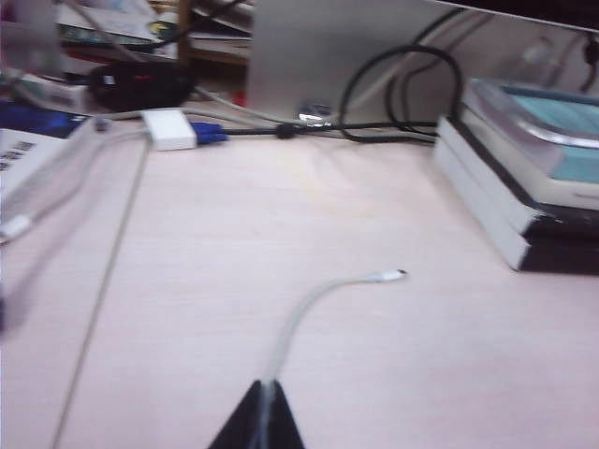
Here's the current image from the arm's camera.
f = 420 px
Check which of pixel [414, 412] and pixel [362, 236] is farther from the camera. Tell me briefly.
Of pixel [414, 412] and pixel [362, 236], the one sitting further away is pixel [362, 236].

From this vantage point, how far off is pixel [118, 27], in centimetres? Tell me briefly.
From where the picture was taken, pixel [118, 27] is about 49.2 cm away.

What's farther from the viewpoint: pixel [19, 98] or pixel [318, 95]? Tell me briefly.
Comparing pixel [19, 98] with pixel [318, 95], the object at greater depth is pixel [318, 95].

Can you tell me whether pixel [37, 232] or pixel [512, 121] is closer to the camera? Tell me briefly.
Between pixel [37, 232] and pixel [512, 121], the one closer to the camera is pixel [37, 232].

